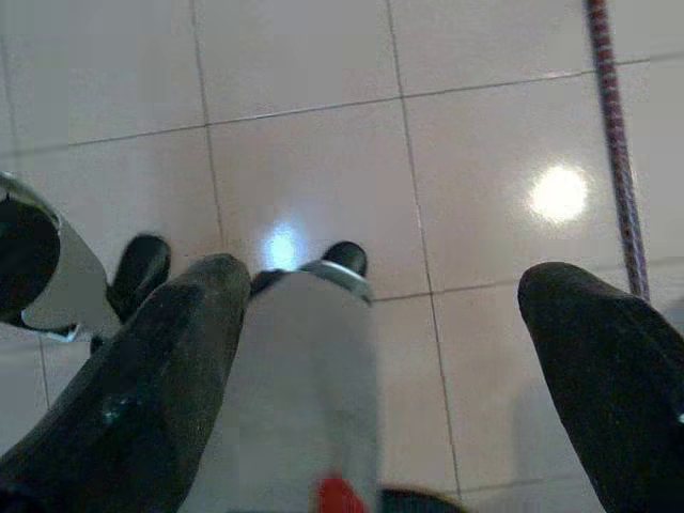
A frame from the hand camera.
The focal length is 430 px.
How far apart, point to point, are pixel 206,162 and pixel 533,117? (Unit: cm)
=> 47.9 centimetres.
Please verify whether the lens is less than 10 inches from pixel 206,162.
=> No.
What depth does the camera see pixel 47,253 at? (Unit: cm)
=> 31.0 centimetres.
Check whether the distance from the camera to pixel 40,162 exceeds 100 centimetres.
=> No.
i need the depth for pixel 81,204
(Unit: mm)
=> 642 millimetres.
